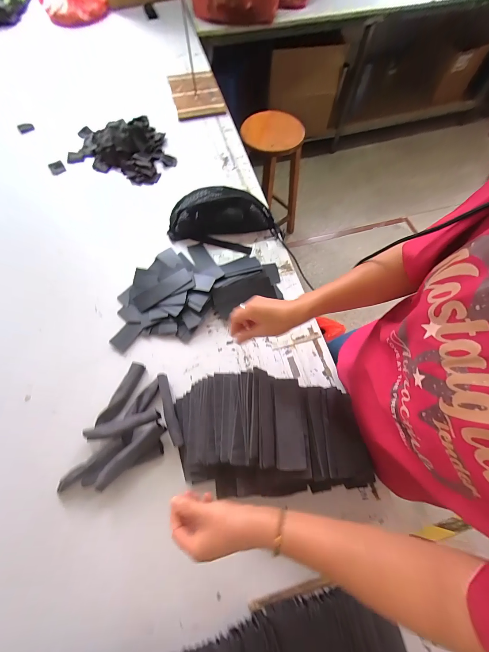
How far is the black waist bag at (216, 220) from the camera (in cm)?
74.7
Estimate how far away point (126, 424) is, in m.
0.520
